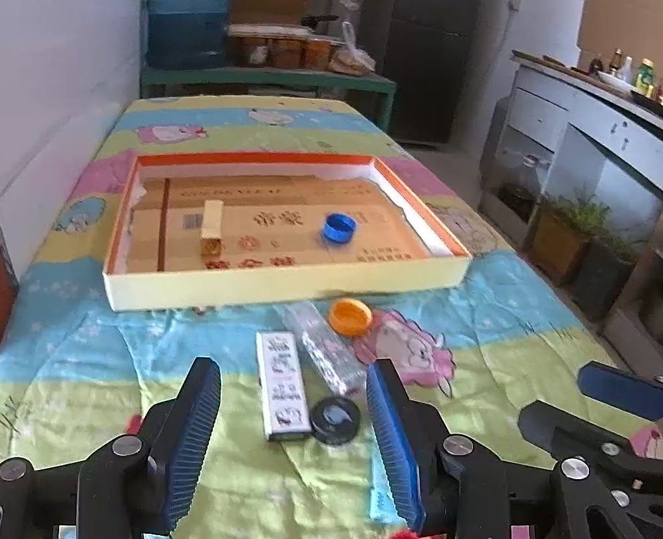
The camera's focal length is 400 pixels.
Can you tell me which is farther away, point [101, 201] or point [217, 439]?
=> Point [101, 201]
Between point [551, 357] and point [515, 289], what's closest to the camera?
=> Point [551, 357]
Range to point [280, 165]?
=> Approx. 47.6 cm
Could you estimate how far point [396, 289] is from the camera?
=> Approx. 33.6 cm
How distant is point [515, 289] from point [280, 165]?
=> Approx. 30.5 cm
how far point [551, 357] from point [396, 289]
=> Approx. 15.1 cm
Give the 3D distance separating point [550, 150] and point [101, 201].
=> Approx. 150.9 cm
